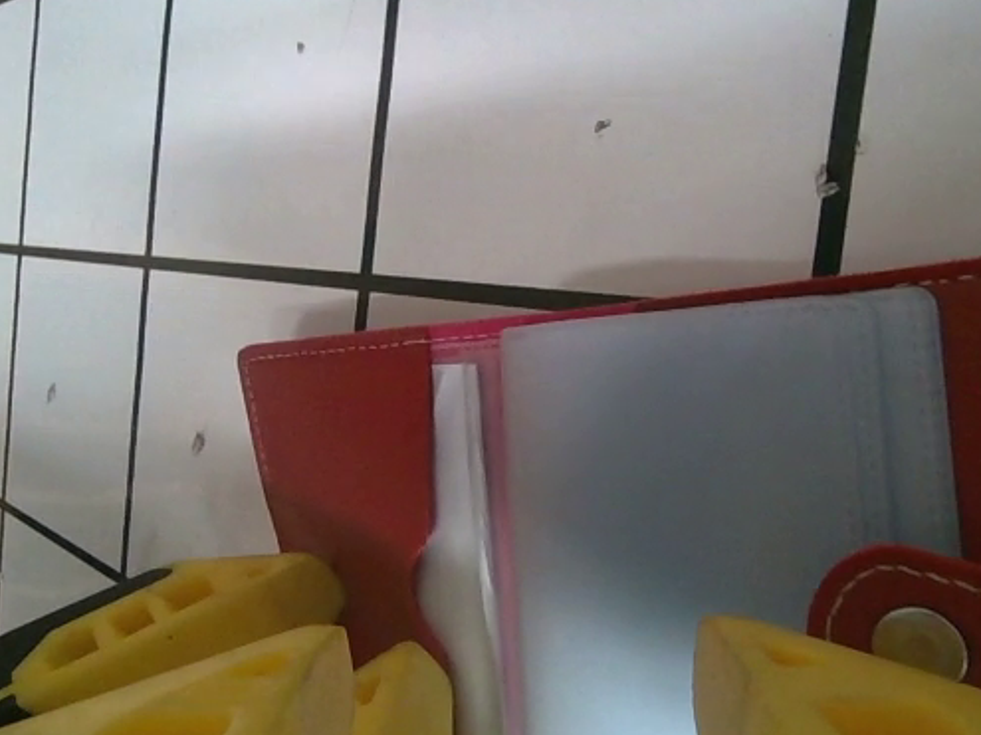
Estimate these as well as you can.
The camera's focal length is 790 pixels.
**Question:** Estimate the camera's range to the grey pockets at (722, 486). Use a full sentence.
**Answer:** The scene depth at the grey pockets at (722, 486) is 109 mm.

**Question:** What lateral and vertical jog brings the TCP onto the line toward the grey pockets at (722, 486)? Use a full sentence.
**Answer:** In the plane perpendicular to the gripper's axis, the tool must move to align with the grey pockets at (722, 486) by 28 mm to the right and 10 mm up.

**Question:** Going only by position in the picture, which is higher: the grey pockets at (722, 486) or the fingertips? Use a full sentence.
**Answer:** In the picture, the grey pockets at (722, 486) appears higher than the fingertips.

